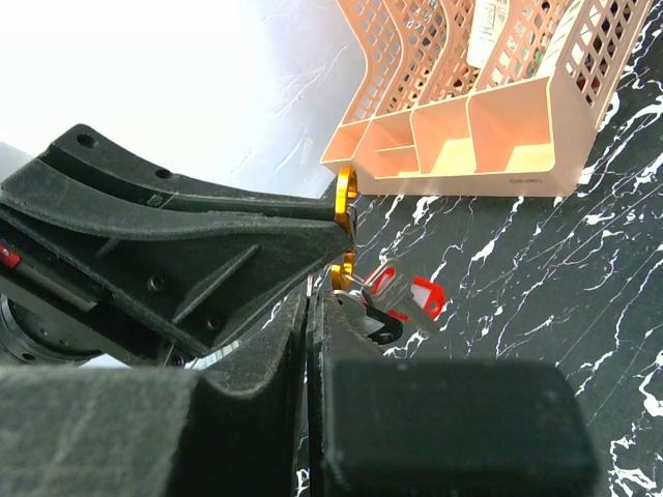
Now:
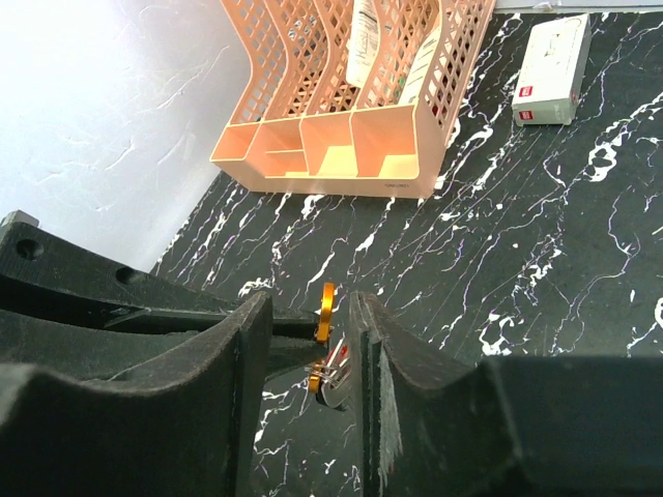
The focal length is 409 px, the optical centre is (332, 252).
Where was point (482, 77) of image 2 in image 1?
[656, 33]
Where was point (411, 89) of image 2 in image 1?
[550, 62]
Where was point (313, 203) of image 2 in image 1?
[426, 205]
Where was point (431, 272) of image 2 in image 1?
[568, 291]
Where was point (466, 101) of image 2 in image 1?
[630, 69]
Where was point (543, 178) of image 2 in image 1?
out of view
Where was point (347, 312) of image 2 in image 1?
[456, 332]
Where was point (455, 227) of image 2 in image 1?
[606, 232]
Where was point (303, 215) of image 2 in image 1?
[414, 219]
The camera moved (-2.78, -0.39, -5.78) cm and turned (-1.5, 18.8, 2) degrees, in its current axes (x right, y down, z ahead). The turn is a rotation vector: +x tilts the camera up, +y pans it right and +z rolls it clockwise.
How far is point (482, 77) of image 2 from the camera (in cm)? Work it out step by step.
Same point in image 1: (656, 33)
Lens distortion: small
Corrected for the turn = (656, 33) rotated by (1.5, -18.8, -2) degrees = (474, 50)
Parallax in y = 50 - 77 = -27 px
Pixels from centre = 50 - 252 = -202 px
Depth = (focal length × move down - pixels from centre × move ahead) / parallax = (409 × (-0.39) - (-202) × (-5.78)) / (-27) = (-159.51 - 1167.56) / (-27) = -1327.07 / (-27) = 49.2 cm
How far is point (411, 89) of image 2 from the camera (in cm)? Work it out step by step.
Same point in image 1: (550, 62)
Lens distortion: small
Corrected for the turn = (550, 62) rotated by (1.5, -18.8, -2) degrees = (394, 65)
Parallax in y = 65 - 89 = -24 px
Pixels from centre = 65 - 252 = -187 px
Depth = (focal length × move down - pixels from centre × move ahead) / parallax = (409 × (-0.39) - (-187) × (-5.78)) / (-24) = (-159.51 - 1080.86) / (-24) = -1240.37 / (-24) = 51.7 cm
